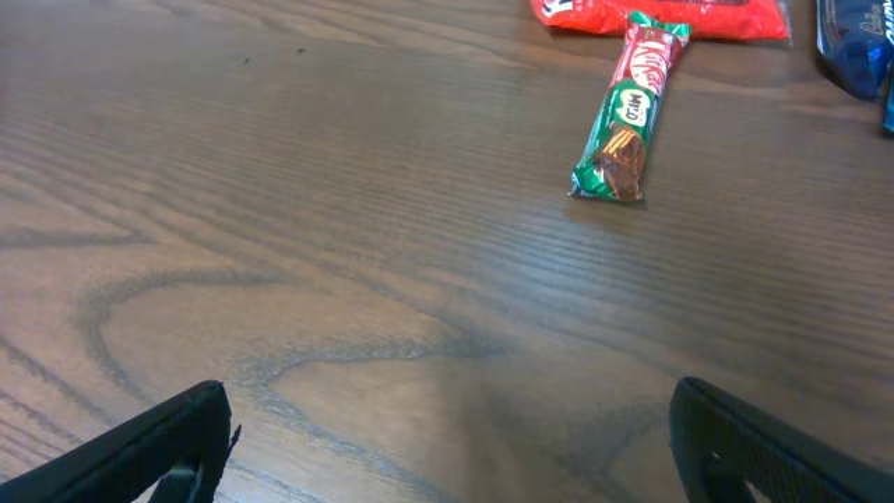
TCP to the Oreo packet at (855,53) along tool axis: 0.192 metres.
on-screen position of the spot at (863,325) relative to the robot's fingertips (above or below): Above.
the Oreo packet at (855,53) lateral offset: 0.219 metres right.
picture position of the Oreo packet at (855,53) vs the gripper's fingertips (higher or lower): Higher.
